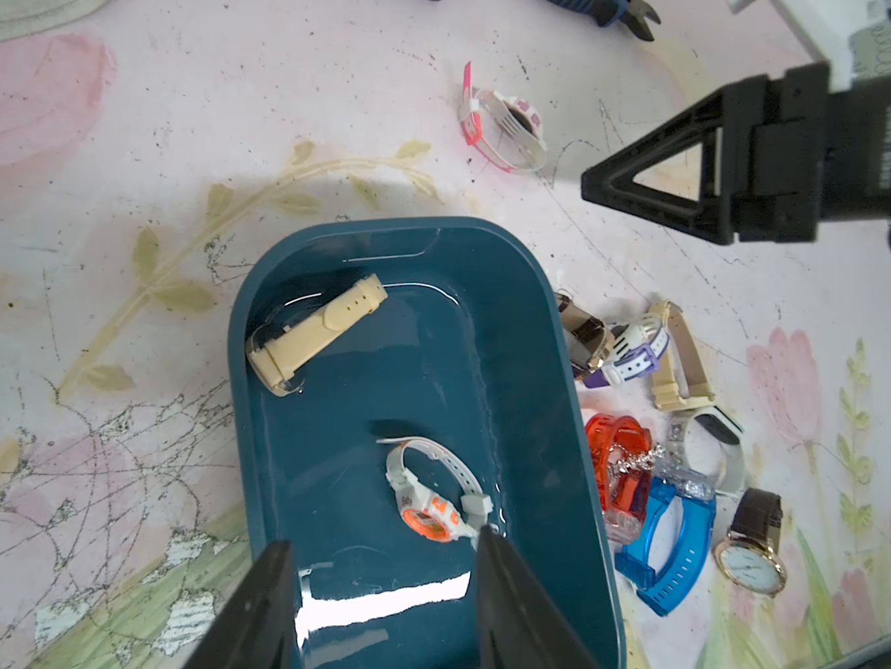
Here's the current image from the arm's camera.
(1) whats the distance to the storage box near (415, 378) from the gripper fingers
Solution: The gap between the jaw tips and the storage box near (415, 378) is about 17.0 cm.
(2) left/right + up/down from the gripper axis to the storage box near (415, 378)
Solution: The in-plane displacement from the gripper axis to the storage box near (415, 378) amounts to 1.7 cm right and 6.4 cm down.
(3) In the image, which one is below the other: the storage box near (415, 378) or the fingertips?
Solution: The fingertips appear below the storage box near (415, 378) in the image.
